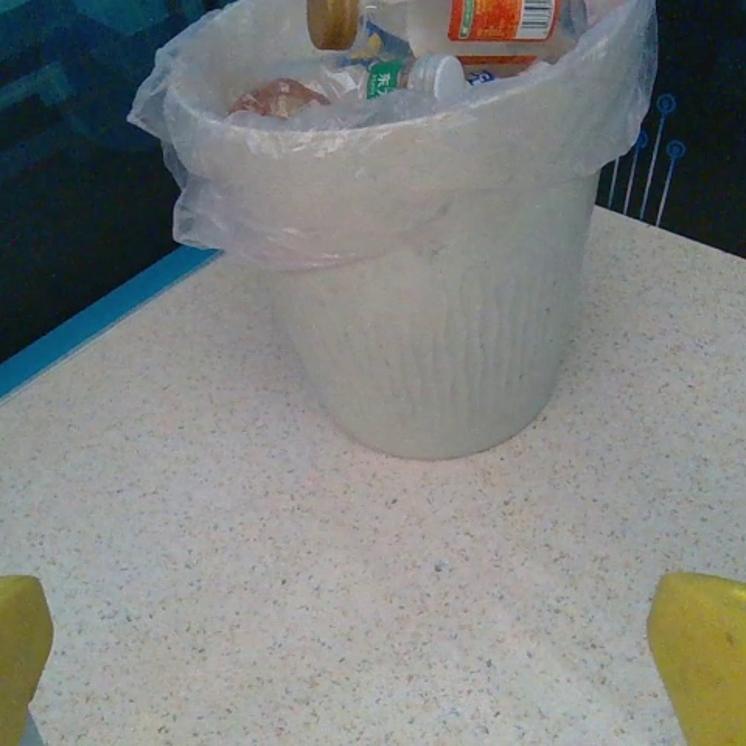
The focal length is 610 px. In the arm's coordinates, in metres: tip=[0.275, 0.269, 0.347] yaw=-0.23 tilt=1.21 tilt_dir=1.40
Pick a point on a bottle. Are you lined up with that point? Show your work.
Bottle: pixel (485, 31)
Spot straight below the gripper: below the image
Offset right in the image: about 0.081 m
Offset up in the image: about 0.359 m
Image right, in the arm's axes = (cos(yaw), sin(yaw)) = (cos(-0.23), sin(-0.23)) = (0.974, -0.228)
Image up, in the arm's axes = (-sin(yaw), cos(yaw)) = (0.228, 0.974)
Move = offset right * image right + offset up * image up = 0.081 * (0.974, -0.228) + 0.359 * (0.228, 0.974) = (0.161, 0.331) m
Goal = tip + move = (0.275, 0.269) + (0.161, 0.331) = (0.436, 0.600) m
Distance to move = sqrt(0.161^2 + 0.331^2) = 0.368 m
Lined up (within 0.02 m)? 0.368 >= 0.02, so no
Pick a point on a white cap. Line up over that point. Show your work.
White cap: pixel (437, 76)
Spot straight below the gripper: below the image
Offset right in the image: about 0.047 m
Offset up in the image: about 0.317 m
Image right, in the arm's axes = (cos(yaw), sin(yaw)) = (cos(-0.23), sin(-0.23)) = (0.974, -0.228)
Image up, in the arm's axes = (-sin(yaw), cos(yaw)) = (0.228, 0.974)
Move = offset right * image right + offset up * image up = 0.047 * (0.974, -0.228) + 0.317 * (0.228, 0.974) = (0.118, 0.298) m
Goal = tip + move = (0.275, 0.269) + (0.118, 0.298) = (0.393, 0.567) m
Distance to move = sqrt(0.118^2 + 0.298^2) = 0.321 m
Already lined up (within 0.02 m)? 0.321 >= 0.02, so no
